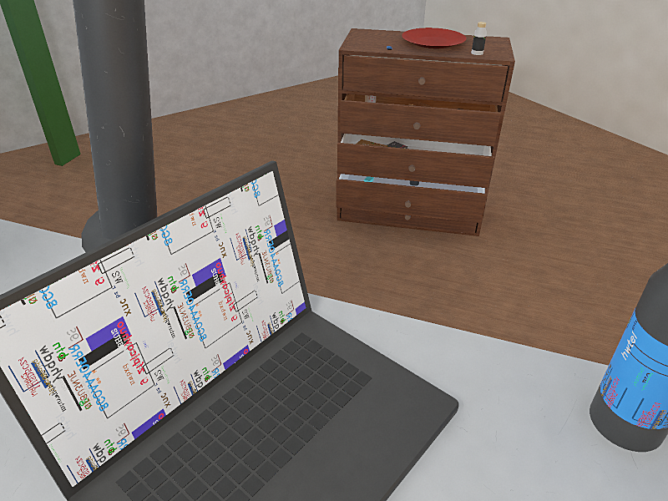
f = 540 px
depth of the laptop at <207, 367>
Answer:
60.5 cm
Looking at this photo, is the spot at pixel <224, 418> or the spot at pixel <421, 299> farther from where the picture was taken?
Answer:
The spot at pixel <421, 299>
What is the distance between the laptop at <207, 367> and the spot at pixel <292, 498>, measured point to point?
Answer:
17.2 cm
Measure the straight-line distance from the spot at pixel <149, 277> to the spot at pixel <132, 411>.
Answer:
13.7 cm
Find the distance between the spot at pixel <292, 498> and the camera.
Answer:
51.2 cm
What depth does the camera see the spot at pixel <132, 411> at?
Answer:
54.4 cm
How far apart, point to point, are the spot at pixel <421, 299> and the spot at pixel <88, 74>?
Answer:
174.6 cm
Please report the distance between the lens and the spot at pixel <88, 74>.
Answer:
52.7 cm
